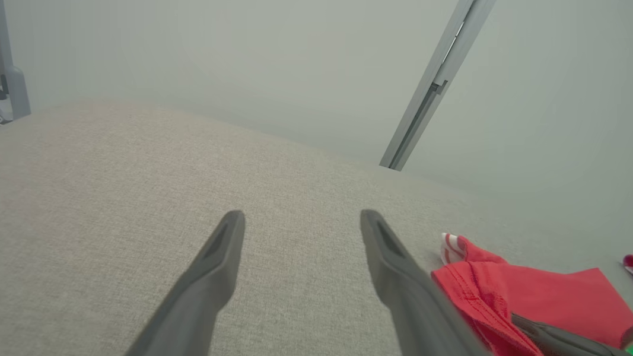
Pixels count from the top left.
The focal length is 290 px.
Relative to the camera, point (492, 90) sits at a depth of 73.2 centimeters.
Looking at point (185, 136) and point (110, 2), the one further back is point (110, 2).
Measured from the camera, point (73, 216) is 20.6 centimeters away.
